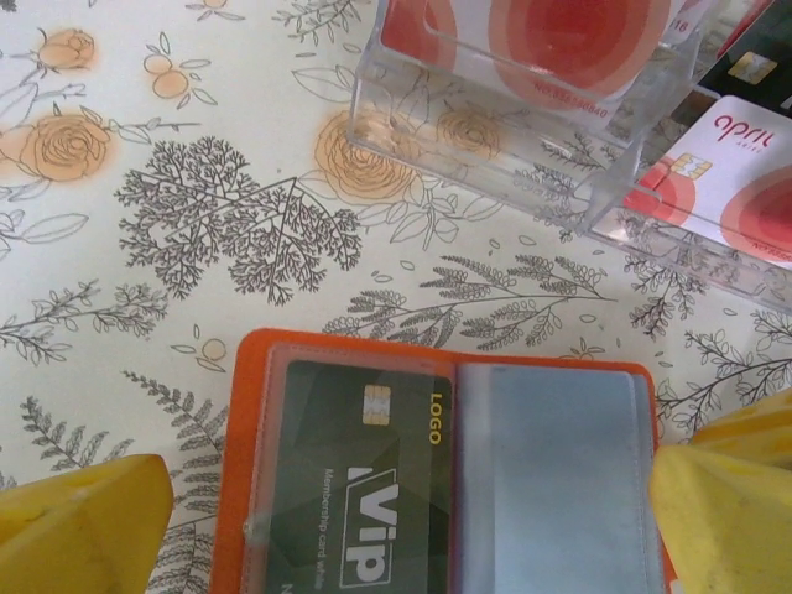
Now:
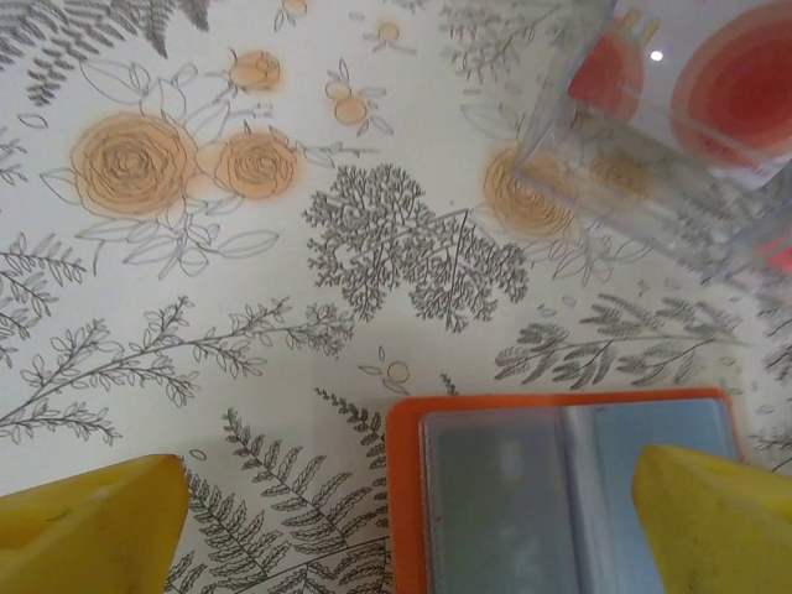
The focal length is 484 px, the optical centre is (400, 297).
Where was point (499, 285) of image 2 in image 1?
[328, 253]
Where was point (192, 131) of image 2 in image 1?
out of view
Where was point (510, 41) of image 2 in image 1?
[349, 0]
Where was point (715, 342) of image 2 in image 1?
[575, 298]
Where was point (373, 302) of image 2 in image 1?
[188, 279]
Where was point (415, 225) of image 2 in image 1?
[237, 197]
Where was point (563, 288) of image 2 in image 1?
[401, 252]
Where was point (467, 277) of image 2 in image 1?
[293, 247]
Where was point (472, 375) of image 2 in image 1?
hidden
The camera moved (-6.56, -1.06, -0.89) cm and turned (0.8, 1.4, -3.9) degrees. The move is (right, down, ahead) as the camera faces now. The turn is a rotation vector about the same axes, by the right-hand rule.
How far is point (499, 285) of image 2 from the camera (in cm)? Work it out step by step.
Match in image 1: (328, 253)
Lens distortion: small
With the camera's turn undone = (328, 253) rotated by (-0.8, -1.4, 3.9) degrees = (319, 254)
Parallax in x = 319 - 499 = -180 px
Pixels from centre = 319 - 400 = -81 px
Depth = (focal length × move right - pixels from centre × move ahead) / parallax = (484 × (-6.56) - (-81) × (-0.89)) / (-180) = (-3175.04 - 72.09) / (-180) = -3247.13 / (-180) = 18.0 cm
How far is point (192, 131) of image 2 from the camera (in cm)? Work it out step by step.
Match in image 1: out of view, so can't triangulate
Depth by eye ≈ 17.3 cm
